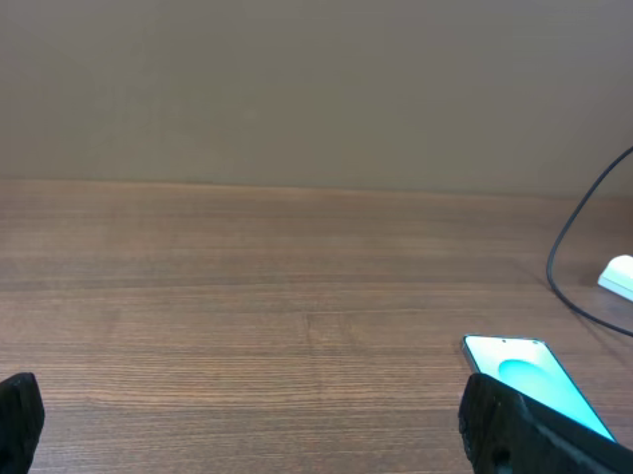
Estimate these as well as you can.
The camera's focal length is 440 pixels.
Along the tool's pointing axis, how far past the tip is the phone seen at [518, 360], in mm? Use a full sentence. Depth-wise, along the approach, the phone seen at [518, 360] lies in front of the fingers by 197 millimetres.
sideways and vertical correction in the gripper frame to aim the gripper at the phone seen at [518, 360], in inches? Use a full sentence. It's 8.3 inches to the right and 6.4 inches down in the gripper's frame.
